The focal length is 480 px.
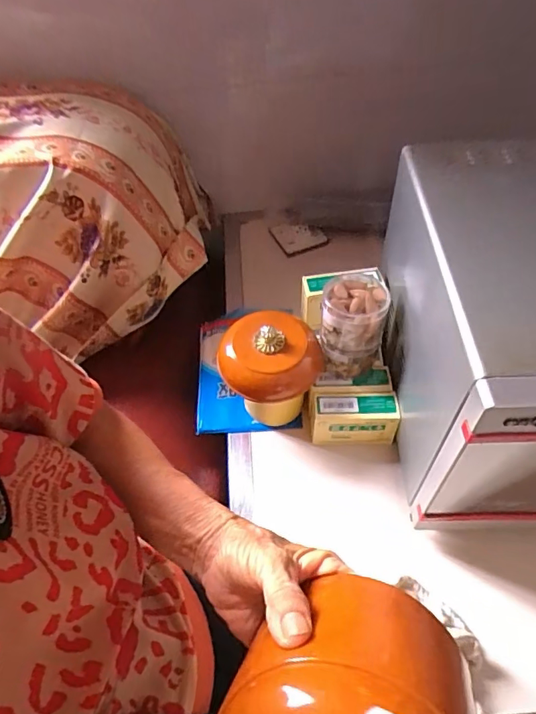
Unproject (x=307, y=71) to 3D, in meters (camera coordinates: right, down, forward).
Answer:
(0.085, -0.609, 1.025)

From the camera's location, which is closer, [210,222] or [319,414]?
[319,414]

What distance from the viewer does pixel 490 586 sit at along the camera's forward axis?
0.527 m

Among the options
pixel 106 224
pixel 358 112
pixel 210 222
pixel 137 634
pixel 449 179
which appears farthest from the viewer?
pixel 358 112

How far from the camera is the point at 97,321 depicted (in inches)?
27.57

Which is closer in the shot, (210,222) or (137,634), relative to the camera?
(137,634)

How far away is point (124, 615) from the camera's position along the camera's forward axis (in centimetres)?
31.2

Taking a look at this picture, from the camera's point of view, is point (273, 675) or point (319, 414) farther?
point (319, 414)

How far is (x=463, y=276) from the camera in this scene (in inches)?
22.95

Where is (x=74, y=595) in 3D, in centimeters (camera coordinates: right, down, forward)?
(-11.1, 13.8, 27.7)

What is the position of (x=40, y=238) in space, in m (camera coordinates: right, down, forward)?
(-0.297, -0.155, 0.628)

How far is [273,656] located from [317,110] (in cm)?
116.5

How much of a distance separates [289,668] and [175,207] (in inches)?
23.85

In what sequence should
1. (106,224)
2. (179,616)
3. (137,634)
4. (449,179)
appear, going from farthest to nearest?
1. (106,224)
2. (449,179)
3. (179,616)
4. (137,634)

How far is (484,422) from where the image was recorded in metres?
0.354

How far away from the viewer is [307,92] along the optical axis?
1073 mm

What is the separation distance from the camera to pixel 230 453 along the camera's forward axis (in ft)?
2.145

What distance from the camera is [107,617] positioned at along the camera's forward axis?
305 mm

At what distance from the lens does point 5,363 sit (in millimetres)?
288

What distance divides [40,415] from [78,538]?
8.4cm

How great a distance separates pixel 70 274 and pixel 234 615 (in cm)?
51.1

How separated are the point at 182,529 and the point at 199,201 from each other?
676 mm

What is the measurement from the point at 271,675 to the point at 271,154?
4.121 ft
